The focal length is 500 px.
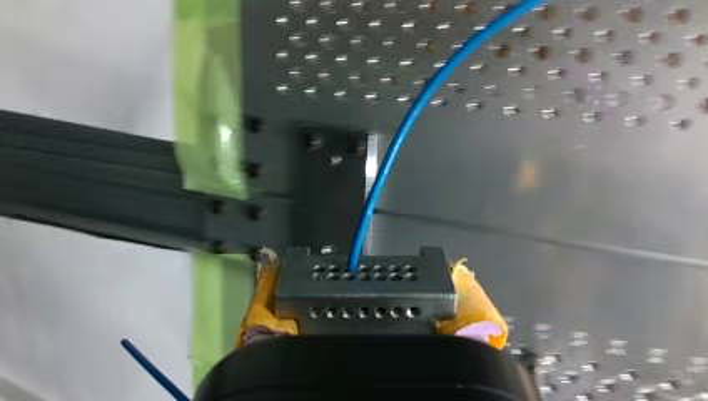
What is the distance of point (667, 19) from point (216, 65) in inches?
10.09

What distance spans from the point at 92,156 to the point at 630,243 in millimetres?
376

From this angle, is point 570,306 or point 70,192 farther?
point 70,192

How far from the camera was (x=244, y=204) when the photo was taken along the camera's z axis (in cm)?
34.7

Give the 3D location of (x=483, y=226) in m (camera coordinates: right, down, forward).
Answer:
(0.074, 0.007, 0.294)

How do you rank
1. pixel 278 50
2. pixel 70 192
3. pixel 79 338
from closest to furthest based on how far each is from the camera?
1. pixel 278 50
2. pixel 70 192
3. pixel 79 338

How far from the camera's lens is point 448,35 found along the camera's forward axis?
10.92 inches

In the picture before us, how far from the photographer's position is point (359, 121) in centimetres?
30.5

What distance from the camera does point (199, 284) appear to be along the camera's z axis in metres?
0.376

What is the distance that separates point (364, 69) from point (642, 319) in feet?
0.685

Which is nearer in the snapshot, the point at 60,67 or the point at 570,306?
the point at 570,306

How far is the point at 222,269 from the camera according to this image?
36.6cm

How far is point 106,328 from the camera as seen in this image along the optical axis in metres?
0.424

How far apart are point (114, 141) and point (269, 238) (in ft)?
0.481

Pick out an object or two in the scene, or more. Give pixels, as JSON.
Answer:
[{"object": "grey perforated connector", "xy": [366, 289]}, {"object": "blue cable", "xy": [399, 142]}]

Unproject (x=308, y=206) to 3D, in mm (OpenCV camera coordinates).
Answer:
(-31, -5, 327)

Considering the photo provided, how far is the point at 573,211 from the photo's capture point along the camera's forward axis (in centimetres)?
27.5

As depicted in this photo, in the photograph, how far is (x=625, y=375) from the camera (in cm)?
28.4
